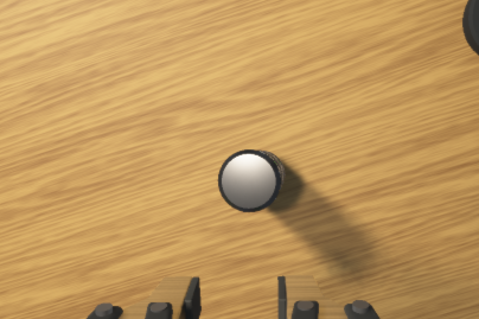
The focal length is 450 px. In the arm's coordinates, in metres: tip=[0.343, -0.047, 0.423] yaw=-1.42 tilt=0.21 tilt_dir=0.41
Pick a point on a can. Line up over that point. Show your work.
Can: at (250, 179)
Going straight down, the gripper lands at: (280, 194)
Error right in the picture ≈ -0.020 m
Error up in the picture ≈ 0.024 m
Picture right, in the arm's axes = (cos(yaw), sin(yaw)) = (cos(-1.42), sin(-1.42)) = (0.150, -0.989)
Picture up, in the arm's axes = (-sin(yaw), cos(yaw)) = (0.989, 0.150)
Move = error right × picture right + error up × picture up = -0.020 × (0.150, -0.989) + 0.024 × (0.989, 0.150) = (0.021, 0.023) m
Target = tip + move = (0.343, -0.047) + (0.021, 0.023) = (0.364, -0.024) m
Length of the move = √(0.021² + 0.023²) = 0.031 m
Lined up before the move (within 0.02 m)? 0.031 ≥ 0.02, so no
